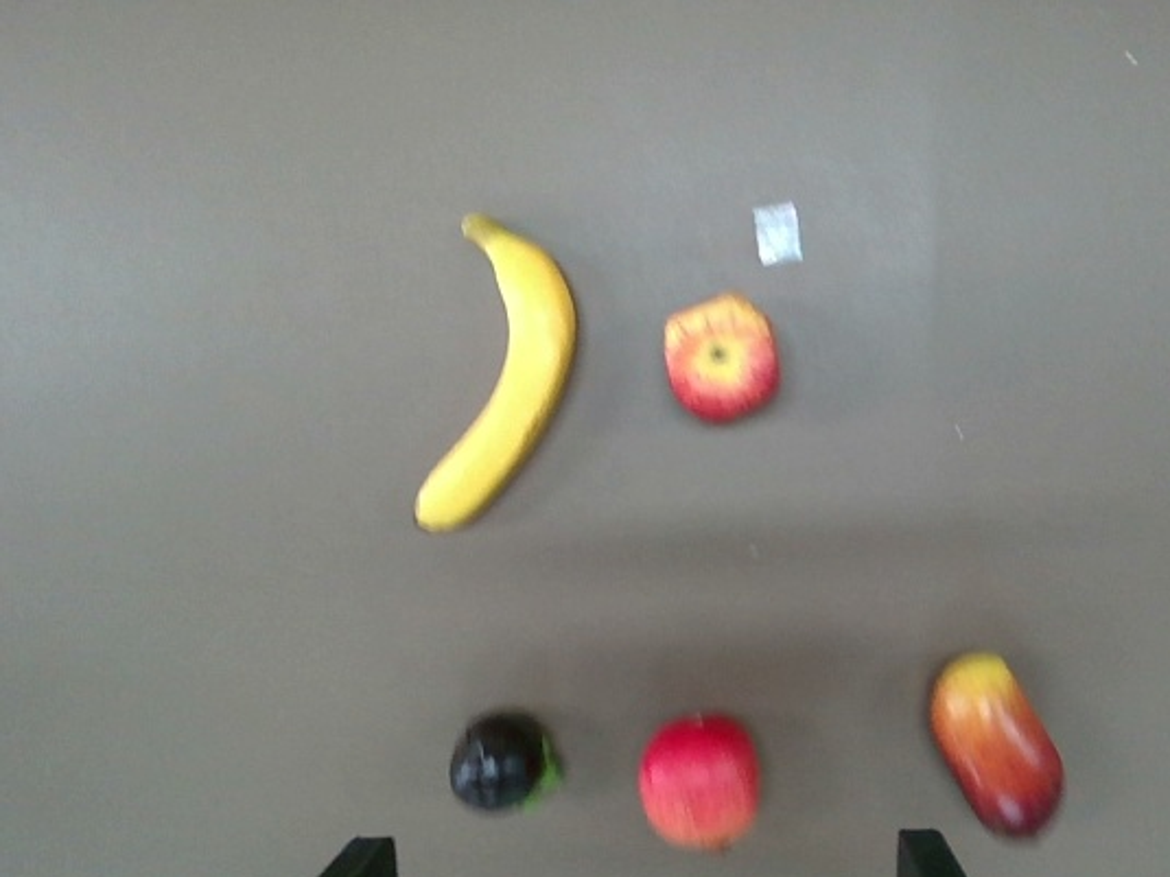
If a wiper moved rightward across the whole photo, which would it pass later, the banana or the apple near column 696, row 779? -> the apple
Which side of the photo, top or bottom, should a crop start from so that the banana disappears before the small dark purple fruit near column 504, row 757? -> top
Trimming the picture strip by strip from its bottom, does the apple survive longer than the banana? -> no
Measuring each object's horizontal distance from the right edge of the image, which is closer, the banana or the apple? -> the apple
